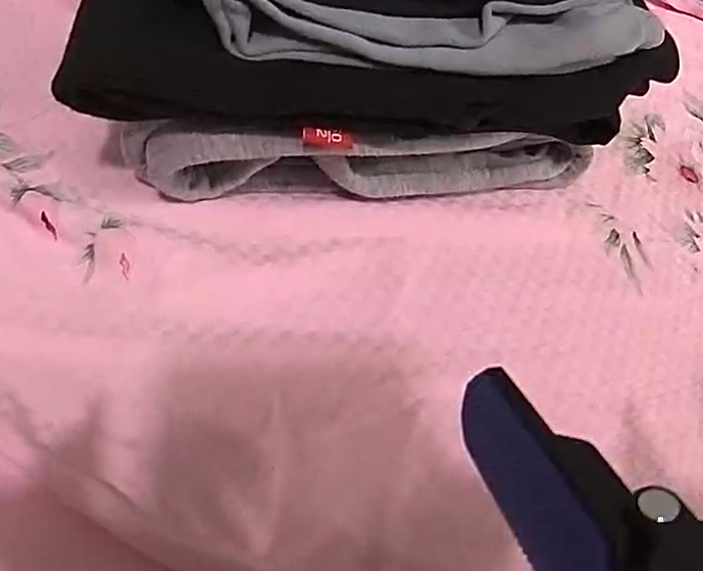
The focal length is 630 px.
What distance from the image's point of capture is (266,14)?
210mm

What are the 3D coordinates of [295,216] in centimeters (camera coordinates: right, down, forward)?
(-2.6, -3.2, 29.0)

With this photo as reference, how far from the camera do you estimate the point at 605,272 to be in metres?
0.315

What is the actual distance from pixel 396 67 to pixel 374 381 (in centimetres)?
12.2

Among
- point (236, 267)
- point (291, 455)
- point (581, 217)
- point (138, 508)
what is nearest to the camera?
point (138, 508)

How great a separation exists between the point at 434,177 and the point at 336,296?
8.0cm

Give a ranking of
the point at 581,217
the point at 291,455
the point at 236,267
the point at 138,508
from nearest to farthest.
the point at 138,508 < the point at 291,455 < the point at 236,267 < the point at 581,217

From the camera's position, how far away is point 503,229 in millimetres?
314

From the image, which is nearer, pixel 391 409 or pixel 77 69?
pixel 77 69

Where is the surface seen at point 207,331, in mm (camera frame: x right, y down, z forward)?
(-57, 19, 248)

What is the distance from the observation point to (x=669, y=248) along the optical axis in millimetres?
337

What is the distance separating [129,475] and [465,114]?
18.5 centimetres

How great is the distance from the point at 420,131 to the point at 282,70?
6.4cm

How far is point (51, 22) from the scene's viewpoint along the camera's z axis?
0.329 meters

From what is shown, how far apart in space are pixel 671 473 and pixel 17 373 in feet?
0.923

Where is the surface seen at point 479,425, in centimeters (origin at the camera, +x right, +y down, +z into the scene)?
(2.5, 2.7, 11.7)

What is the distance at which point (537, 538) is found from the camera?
91 millimetres

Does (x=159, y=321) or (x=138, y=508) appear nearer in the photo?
(x=138, y=508)

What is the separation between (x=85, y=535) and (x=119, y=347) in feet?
0.256

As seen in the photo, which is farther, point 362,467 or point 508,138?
point 508,138

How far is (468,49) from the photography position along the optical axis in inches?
9.07

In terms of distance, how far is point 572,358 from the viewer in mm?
279

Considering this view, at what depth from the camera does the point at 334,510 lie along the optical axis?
21.7 cm
